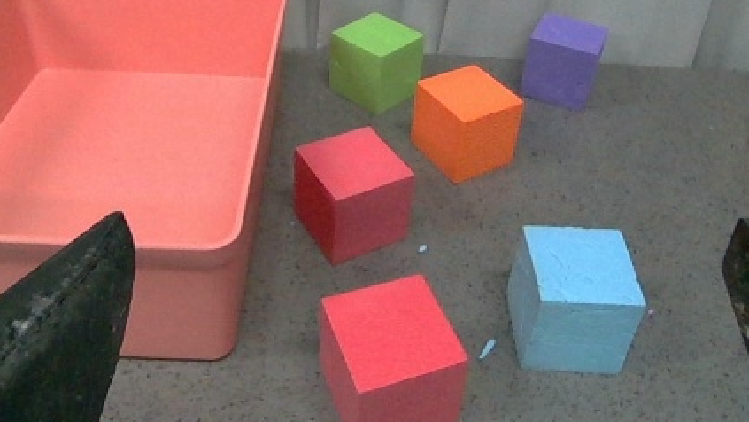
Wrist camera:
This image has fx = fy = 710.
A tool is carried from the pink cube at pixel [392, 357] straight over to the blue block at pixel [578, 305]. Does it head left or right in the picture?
right

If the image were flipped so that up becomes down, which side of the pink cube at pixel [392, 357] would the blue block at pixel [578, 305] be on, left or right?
right

